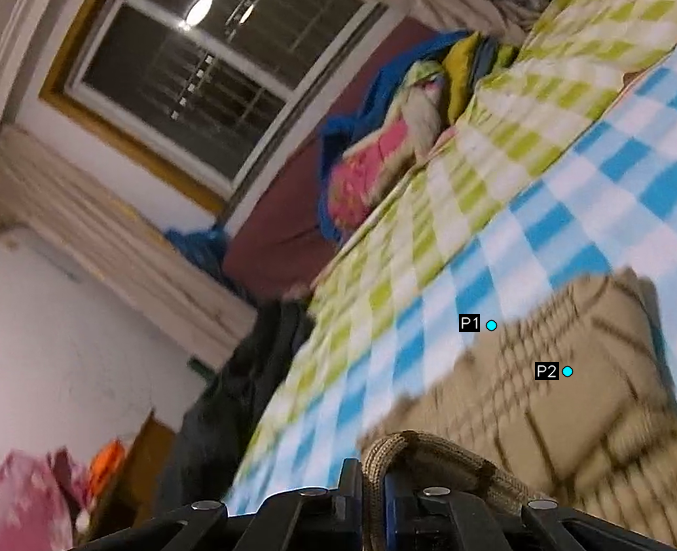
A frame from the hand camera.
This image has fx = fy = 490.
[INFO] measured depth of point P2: 0.27 metres.
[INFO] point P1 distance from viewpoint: 0.42 metres.
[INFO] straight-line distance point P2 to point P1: 0.15 metres.
